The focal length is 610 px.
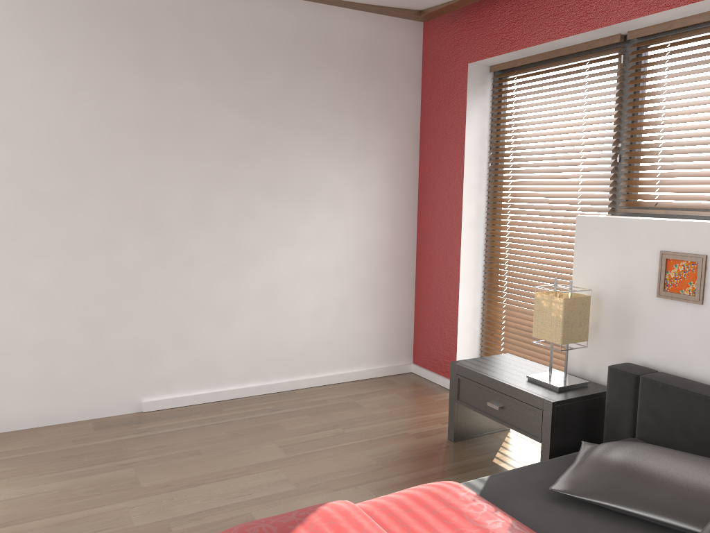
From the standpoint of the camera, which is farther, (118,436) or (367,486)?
(118,436)

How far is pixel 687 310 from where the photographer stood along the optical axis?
2.54 meters

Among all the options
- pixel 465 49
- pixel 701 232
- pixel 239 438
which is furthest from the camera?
pixel 465 49

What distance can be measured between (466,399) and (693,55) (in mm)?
1919

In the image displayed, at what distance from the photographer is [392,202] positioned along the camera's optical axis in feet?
14.0

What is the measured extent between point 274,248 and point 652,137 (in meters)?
2.20

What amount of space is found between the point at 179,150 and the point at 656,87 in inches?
99.1

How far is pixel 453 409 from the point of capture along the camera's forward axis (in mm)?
3217

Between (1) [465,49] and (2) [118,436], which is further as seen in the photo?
(1) [465,49]

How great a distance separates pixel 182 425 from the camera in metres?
3.38

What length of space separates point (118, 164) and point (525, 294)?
97.0 inches

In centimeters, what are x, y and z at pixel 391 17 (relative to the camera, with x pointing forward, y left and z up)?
(409, -24, 165)

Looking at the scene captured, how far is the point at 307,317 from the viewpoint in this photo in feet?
13.3

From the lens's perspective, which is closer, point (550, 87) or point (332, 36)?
point (550, 87)

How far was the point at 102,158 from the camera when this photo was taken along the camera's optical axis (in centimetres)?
333

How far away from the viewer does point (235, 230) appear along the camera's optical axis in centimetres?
374

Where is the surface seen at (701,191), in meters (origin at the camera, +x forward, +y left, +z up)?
(2.74, -1.54, 0.34)

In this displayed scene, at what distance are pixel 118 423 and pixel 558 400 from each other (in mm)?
2324

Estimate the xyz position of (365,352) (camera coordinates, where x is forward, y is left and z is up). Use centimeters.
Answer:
(429, -7, -60)

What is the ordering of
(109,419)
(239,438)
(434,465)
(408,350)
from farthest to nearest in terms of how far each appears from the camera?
1. (408,350)
2. (109,419)
3. (239,438)
4. (434,465)

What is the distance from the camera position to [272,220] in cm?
385

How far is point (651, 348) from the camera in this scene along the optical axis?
269cm

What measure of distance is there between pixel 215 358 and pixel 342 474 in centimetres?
128
